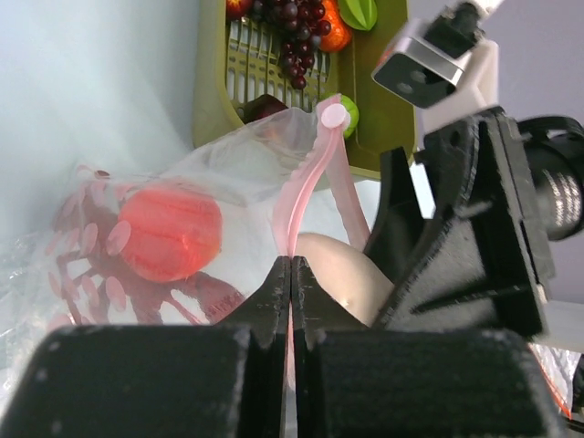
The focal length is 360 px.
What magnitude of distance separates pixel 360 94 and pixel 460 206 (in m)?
0.449

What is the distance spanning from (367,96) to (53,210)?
43.9 cm

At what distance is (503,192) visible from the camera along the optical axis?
5.68 inches

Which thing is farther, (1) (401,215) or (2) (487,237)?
(1) (401,215)

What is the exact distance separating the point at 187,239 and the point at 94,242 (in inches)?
4.88

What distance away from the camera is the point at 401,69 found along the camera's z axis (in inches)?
7.75

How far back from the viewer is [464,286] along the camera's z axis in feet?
0.502

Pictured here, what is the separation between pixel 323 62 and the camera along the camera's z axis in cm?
59.1

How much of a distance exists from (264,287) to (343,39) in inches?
21.38

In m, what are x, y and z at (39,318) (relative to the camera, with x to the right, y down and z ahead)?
(-0.256, 0.108, 0.360)

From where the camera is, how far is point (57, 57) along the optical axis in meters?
0.410

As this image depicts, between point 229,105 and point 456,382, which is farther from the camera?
point 229,105

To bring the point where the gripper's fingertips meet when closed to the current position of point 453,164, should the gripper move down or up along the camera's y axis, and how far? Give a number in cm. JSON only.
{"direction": "up", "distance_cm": 3.8}

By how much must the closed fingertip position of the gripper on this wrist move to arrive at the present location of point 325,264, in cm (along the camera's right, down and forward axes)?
(1.7, 0.6, 1.9)

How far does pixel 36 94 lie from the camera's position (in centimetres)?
39.4

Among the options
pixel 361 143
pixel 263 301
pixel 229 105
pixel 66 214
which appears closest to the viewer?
pixel 263 301

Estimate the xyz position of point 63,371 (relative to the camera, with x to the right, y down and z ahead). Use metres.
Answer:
(-0.021, 0.015, 0.032)

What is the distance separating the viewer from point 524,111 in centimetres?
60.5

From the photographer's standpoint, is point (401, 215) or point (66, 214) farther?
point (66, 214)

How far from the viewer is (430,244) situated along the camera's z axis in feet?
0.498

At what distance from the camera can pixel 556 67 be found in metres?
0.543

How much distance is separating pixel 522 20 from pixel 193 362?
2.279 feet

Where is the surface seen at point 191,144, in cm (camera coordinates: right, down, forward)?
(-13.3, -8.9, 47.5)

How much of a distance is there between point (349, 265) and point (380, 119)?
39.1 cm

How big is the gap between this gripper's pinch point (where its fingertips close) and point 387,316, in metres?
0.051

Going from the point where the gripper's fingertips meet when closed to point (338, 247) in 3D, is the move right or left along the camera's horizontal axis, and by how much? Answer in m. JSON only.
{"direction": "right", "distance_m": 0.024}

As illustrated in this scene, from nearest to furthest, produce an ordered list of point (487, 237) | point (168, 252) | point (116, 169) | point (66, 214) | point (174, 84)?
point (487, 237) < point (168, 252) < point (66, 214) < point (116, 169) < point (174, 84)
